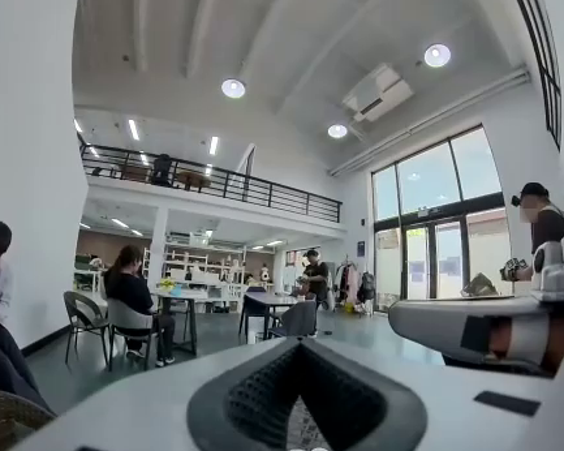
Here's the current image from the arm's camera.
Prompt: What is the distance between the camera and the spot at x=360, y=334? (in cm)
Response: 294.6 cm, roughly.

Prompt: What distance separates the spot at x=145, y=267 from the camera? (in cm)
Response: The camera is 624.9 cm from the spot at x=145, y=267.

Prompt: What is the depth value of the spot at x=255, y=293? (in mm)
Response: Roughly 2881 mm.

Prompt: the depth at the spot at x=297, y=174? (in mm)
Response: Around 6116 mm.

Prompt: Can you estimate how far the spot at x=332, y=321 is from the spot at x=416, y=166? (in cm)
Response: About 442.8 cm.

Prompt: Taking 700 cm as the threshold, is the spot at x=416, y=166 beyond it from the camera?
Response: no

